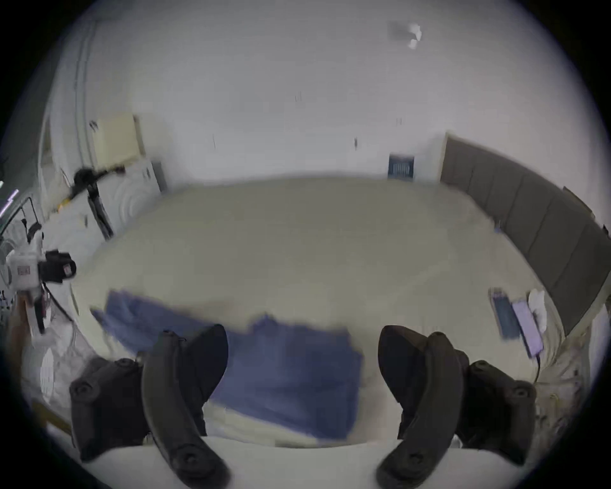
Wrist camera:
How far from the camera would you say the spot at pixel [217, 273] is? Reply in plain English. The estimated depth of the spot at pixel [217, 273] from the camera is 48.4 cm.
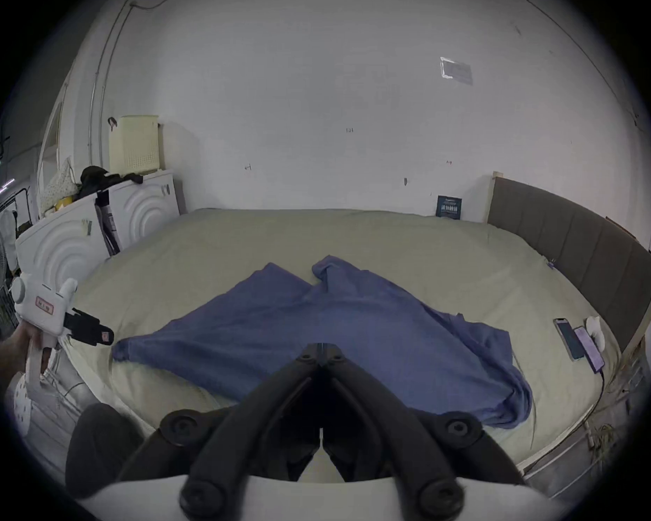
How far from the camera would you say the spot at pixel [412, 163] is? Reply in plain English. The estimated depth of the spot at pixel [412, 163] from the camera is 100.1 cm.
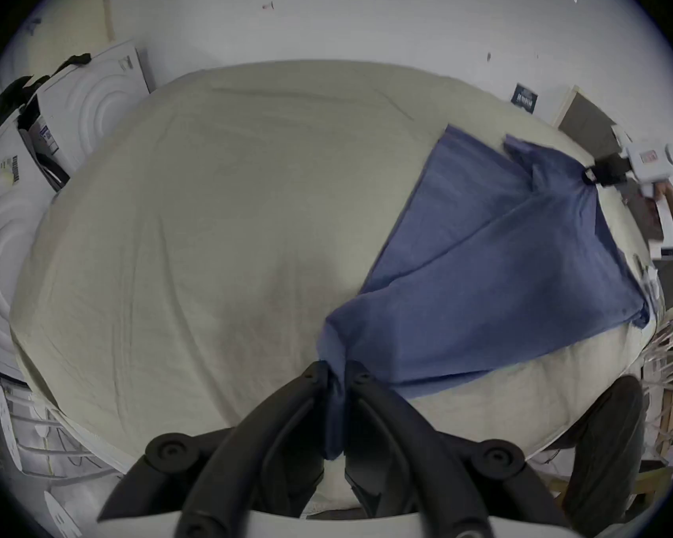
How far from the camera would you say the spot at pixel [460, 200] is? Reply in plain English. The estimated depth of the spot at pixel [460, 200] from the camera is 21.8 cm.
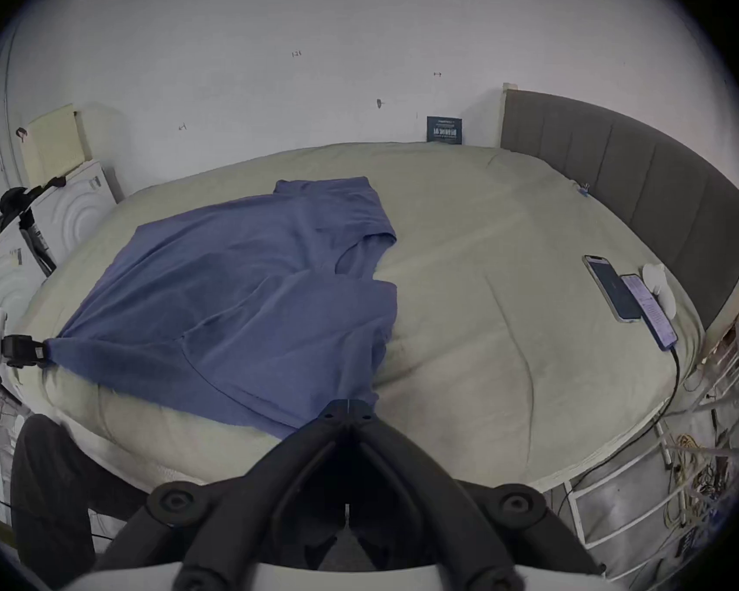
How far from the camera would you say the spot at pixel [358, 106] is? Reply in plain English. The estimated depth of the spot at pixel [358, 106] from the camera is 88.7 cm.
